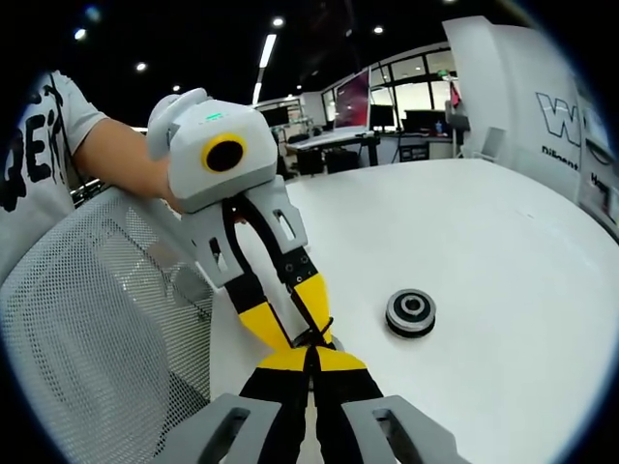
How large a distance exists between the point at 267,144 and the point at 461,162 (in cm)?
90.2

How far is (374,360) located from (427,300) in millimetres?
64

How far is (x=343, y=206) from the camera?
373 mm

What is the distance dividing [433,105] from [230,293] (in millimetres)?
3901

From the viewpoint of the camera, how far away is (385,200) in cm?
37.1

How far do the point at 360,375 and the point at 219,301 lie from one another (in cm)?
18.7

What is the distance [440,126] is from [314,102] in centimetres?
376.4

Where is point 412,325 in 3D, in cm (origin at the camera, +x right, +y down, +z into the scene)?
(7.4, 5.7, 12.9)

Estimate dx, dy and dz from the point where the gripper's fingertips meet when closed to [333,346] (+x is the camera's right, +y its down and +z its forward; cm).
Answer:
(1.1, 0.7, 0.3)

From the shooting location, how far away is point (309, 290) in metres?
0.131

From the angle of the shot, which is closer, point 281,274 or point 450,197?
point 281,274

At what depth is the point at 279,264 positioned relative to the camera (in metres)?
0.135

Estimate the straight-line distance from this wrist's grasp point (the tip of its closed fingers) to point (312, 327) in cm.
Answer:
1.1

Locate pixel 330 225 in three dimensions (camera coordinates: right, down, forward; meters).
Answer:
(0.029, -0.033, 0.316)

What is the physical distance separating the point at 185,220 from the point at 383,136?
2088 millimetres

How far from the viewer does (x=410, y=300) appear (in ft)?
0.483

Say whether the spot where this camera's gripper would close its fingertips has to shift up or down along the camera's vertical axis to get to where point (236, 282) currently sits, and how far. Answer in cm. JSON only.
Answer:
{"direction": "up", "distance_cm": 3.9}

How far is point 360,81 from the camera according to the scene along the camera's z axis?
0.532 meters

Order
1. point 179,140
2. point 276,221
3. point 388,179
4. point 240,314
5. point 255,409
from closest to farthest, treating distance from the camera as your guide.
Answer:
point 255,409 < point 179,140 < point 240,314 < point 276,221 < point 388,179

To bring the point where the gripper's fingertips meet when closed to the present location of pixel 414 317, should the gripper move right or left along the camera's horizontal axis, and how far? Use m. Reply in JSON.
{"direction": "right", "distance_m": 0.073}

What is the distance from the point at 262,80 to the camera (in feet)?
11.015

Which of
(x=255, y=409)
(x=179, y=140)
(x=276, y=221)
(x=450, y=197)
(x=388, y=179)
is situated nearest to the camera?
(x=255, y=409)

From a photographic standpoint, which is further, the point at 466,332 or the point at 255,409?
the point at 466,332

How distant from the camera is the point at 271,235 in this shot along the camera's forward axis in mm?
143

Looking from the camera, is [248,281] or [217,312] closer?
[248,281]

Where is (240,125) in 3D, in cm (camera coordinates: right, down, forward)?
(-4.0, -6.9, 9.7)

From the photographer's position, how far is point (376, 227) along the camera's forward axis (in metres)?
0.289
